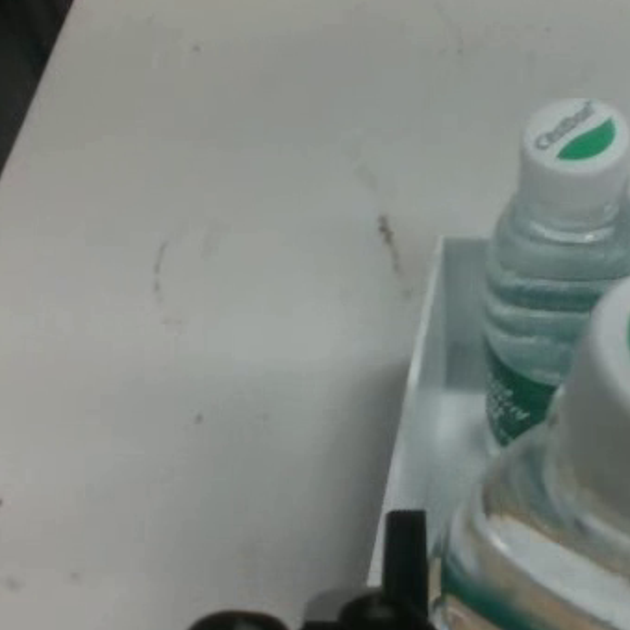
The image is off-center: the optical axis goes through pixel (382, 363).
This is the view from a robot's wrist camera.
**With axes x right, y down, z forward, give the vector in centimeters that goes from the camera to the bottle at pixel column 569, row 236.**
(5.6, -3.9, 33.8)

